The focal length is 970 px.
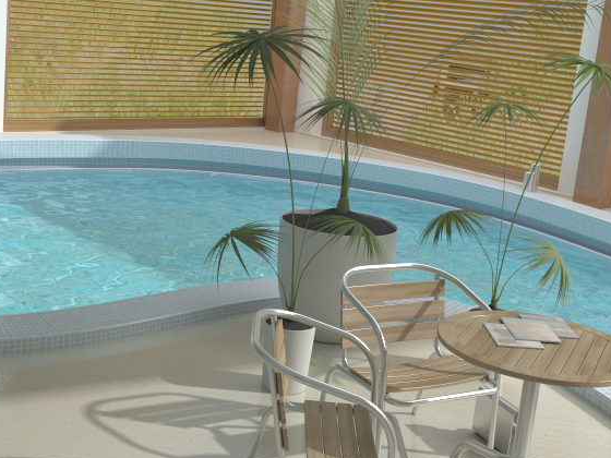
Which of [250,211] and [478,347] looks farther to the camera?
[250,211]

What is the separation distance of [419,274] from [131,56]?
11.9 m

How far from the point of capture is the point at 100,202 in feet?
30.5

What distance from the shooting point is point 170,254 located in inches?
304

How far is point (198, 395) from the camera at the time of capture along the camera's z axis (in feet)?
14.6

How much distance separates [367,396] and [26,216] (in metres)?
4.80

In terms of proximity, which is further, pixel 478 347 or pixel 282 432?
pixel 478 347

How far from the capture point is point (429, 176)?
429 inches

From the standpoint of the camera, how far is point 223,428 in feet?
13.6

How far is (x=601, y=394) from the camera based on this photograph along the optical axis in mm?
4772

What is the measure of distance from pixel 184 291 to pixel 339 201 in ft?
3.66

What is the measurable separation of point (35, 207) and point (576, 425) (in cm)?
578

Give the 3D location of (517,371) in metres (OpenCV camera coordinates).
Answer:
(0.68, 0.45, 3.10)

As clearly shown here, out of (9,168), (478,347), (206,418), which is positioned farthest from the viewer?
(9,168)

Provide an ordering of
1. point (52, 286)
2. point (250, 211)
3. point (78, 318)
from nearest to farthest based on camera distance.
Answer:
1. point (78, 318)
2. point (52, 286)
3. point (250, 211)

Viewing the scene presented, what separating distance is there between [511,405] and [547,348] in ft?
2.77

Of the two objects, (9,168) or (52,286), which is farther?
(9,168)

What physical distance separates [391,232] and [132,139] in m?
6.46

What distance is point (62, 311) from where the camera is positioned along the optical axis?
513cm

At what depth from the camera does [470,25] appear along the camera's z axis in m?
12.0

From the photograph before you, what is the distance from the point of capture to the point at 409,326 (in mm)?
4193

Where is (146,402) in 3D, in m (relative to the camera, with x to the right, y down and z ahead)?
(-0.71, 0.77, 4.30)

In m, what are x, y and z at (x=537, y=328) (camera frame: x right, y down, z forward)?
(0.84, 0.36, 3.53)
